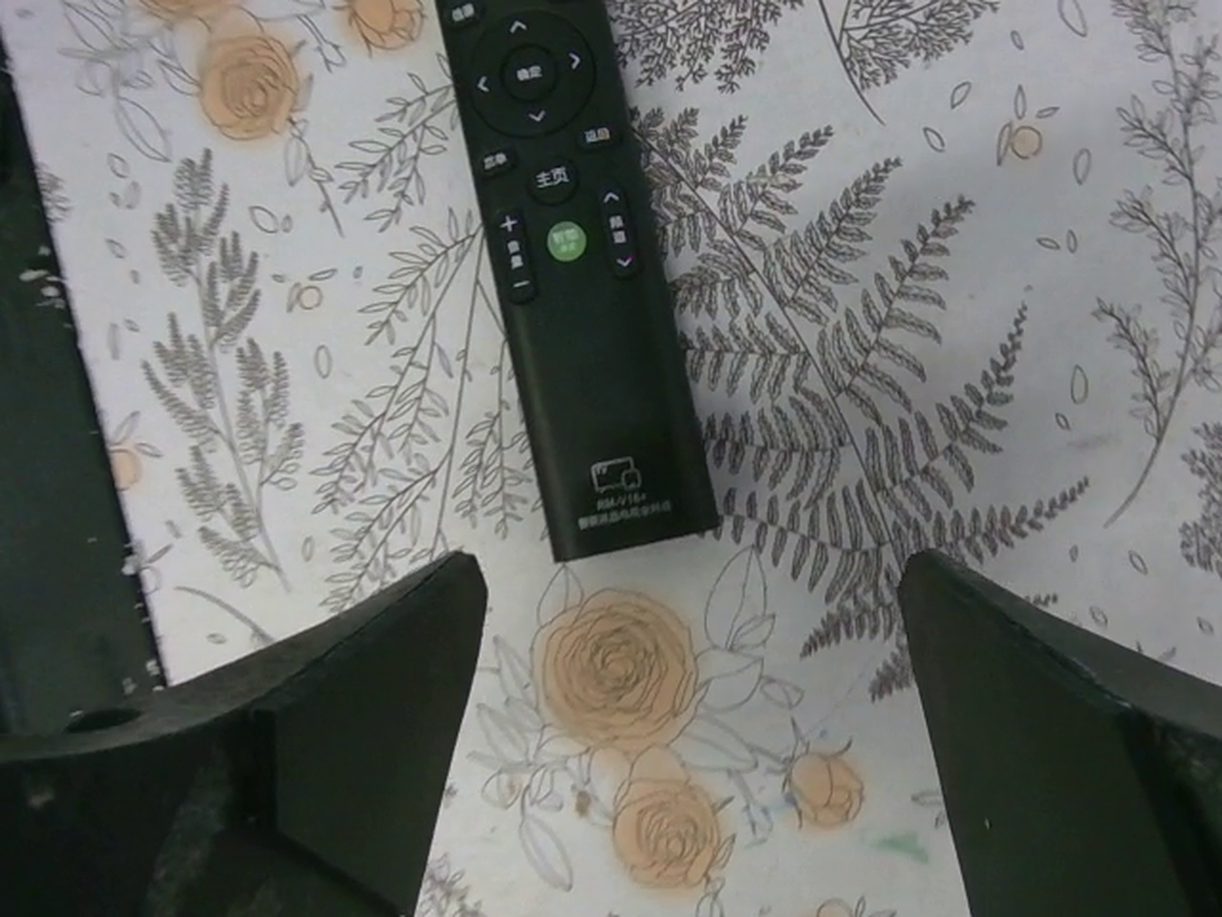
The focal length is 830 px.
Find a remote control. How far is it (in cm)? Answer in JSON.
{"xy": [560, 186], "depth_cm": 18.8}
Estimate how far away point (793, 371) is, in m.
0.198
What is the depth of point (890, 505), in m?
0.196
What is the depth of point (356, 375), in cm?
20.6
